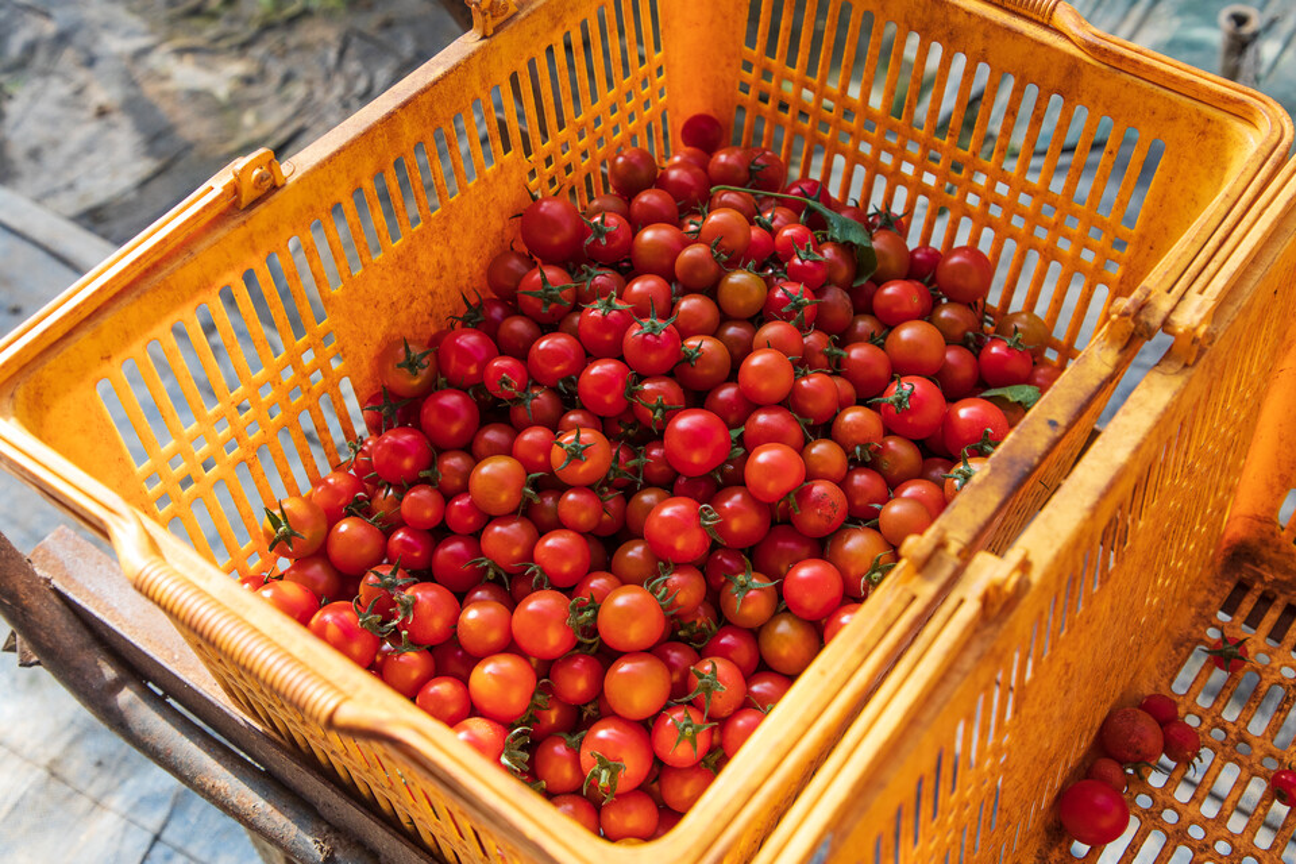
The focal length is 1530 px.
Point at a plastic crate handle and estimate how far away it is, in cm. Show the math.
Position in the image: (219, 624)
Opposite edges: (108, 527), (332, 716)
Span in the image = √((332 − 108)² + (716 − 527)²) = 293 px
True span ≈ 8.4 cm
Distance from the camera = focal length × true span ÷ span in the image = 1530 × 8.4 ÷ 293 = 43.9 cm
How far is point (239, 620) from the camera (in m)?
0.44
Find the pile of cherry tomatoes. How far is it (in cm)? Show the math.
Position in the image: (651, 473)
Opposite edges: (388, 682), (975, 250)
Span in the image = √((975 − 388)² + (682 − 250)²) = 729 px
True span ≈ 28.3 cm
Distance from the camera = focal length × true span ÷ span in the image = 1530 × 28.3 ÷ 729 = 59.4 cm
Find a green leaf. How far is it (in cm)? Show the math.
Position in the image: (833, 231)
Opposite edges: (712, 186), (876, 255)
Span in the image = √((876 − 712)² + (255 − 186)²) = 178 px
True span ≈ 7.6 cm
Distance from the camera = focal length × true span ÷ span in the image = 1530 × 7.6 ÷ 178 = 65.3 cm
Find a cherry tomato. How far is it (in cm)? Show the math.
Position in the image: (616, 756)
Opposite edges: (610, 797), (620, 717)
Span in the image = √((620 − 610)² + (797 − 717)²) = 81 px
True span ≈ 2.8 cm
Distance from the camera = focal length × true span ÷ span in the image = 1530 × 2.8 ÷ 81 = 52.9 cm
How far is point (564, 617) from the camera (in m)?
0.55
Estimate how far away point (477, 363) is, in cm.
62.0
